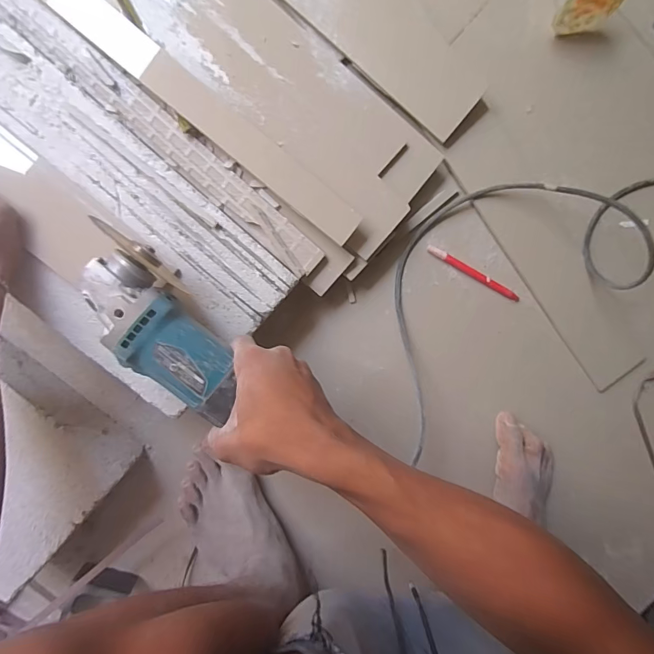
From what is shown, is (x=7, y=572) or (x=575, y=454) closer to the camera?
(x=7, y=572)

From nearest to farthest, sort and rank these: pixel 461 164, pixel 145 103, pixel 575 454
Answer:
1. pixel 145 103
2. pixel 461 164
3. pixel 575 454

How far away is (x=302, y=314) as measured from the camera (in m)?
0.496

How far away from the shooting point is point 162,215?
16.03 inches

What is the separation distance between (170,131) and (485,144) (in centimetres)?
35.2

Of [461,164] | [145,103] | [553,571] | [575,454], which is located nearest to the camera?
[553,571]

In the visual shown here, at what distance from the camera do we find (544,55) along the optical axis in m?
0.474

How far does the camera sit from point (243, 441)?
12.18 inches

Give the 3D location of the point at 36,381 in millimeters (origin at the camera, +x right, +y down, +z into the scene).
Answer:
(-321, 60, 448)

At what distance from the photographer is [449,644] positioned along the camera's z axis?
386mm

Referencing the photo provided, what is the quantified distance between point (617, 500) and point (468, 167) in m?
0.487

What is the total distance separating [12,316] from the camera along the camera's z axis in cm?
46.6

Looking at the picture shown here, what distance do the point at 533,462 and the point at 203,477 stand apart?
391mm

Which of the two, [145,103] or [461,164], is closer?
[145,103]

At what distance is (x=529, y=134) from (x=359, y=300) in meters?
0.283

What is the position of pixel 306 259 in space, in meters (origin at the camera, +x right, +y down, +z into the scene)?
(-0.023, -0.073, 0.441)

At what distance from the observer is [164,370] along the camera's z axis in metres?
0.336

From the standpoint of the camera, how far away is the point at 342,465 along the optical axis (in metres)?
0.290

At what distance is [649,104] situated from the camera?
1.600 ft

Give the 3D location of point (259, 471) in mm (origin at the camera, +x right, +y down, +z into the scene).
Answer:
(-52, 111, 313)

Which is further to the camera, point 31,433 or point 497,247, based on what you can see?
point 497,247

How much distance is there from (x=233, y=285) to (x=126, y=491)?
1.013 feet

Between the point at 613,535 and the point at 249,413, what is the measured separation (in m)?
0.555
